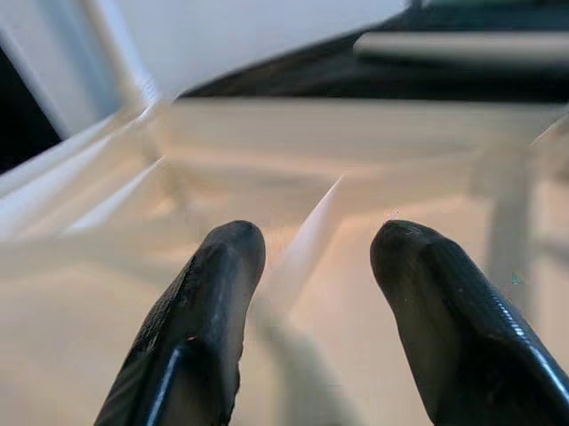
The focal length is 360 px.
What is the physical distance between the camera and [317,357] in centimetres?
12.7

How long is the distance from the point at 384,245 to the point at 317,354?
0.179 ft

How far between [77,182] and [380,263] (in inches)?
10.70

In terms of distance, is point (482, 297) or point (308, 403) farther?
point (308, 403)

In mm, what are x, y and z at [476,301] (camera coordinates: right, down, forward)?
(32, 15, 62)

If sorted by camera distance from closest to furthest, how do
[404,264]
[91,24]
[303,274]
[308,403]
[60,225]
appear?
[404,264]
[308,403]
[303,274]
[60,225]
[91,24]

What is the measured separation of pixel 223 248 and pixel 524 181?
195 millimetres

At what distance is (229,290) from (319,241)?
0.406 ft

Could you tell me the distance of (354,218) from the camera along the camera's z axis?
0.21 metres

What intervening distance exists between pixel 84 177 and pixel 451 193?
270mm

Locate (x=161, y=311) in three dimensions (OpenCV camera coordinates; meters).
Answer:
(-0.022, 0.017, 0.064)

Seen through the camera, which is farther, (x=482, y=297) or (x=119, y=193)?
(x=119, y=193)

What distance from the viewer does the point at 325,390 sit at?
117 millimetres

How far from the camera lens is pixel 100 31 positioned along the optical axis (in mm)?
437

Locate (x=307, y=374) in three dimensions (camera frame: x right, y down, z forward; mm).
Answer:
(6, 55, 123)

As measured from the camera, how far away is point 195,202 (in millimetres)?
260

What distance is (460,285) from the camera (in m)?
0.07

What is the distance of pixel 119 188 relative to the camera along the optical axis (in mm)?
282

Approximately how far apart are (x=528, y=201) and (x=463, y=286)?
6.33 inches

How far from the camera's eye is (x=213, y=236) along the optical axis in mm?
83

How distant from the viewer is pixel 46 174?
28.8 cm

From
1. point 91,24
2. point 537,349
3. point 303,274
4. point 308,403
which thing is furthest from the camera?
point 91,24

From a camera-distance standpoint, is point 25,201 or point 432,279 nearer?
point 432,279
